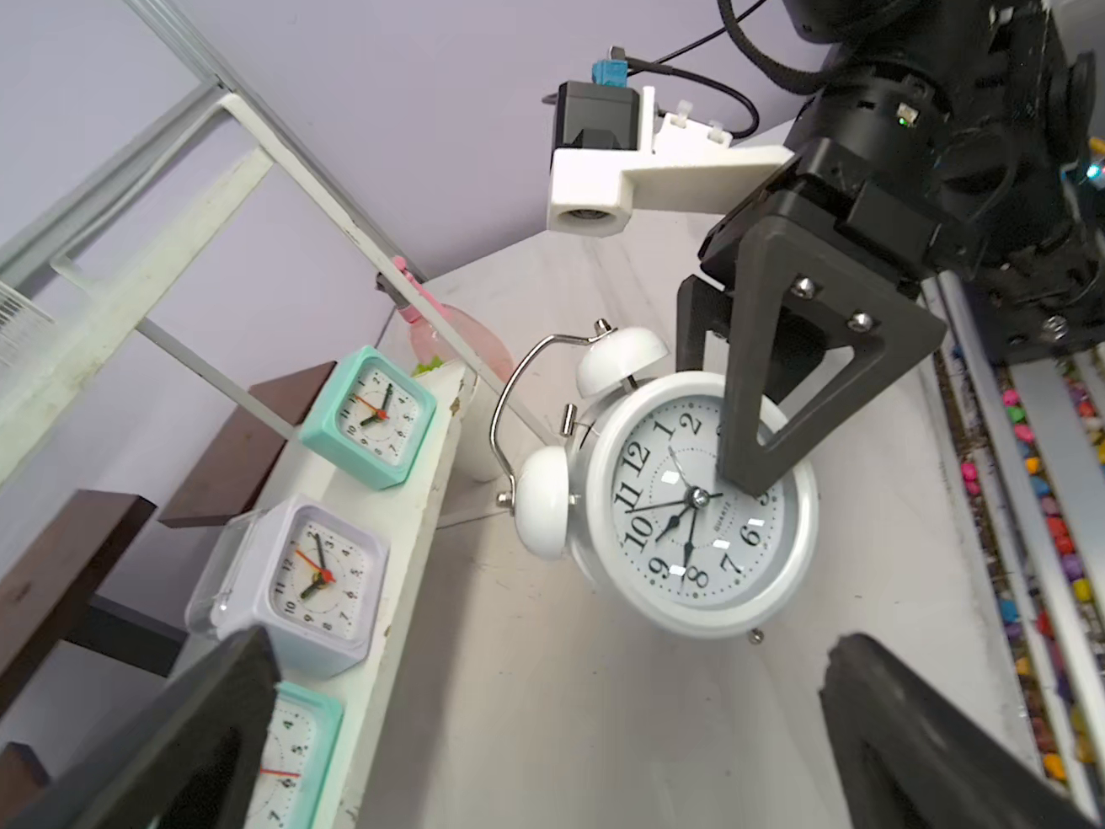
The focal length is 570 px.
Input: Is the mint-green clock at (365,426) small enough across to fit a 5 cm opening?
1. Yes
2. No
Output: 2
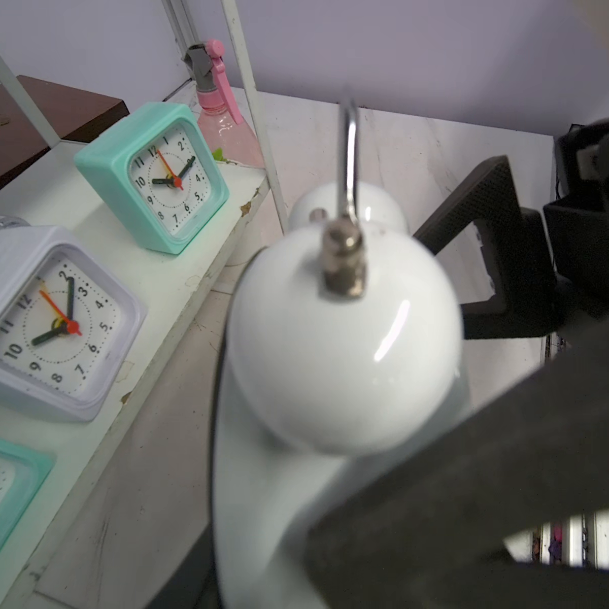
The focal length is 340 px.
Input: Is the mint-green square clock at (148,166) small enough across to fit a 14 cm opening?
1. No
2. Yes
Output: 2
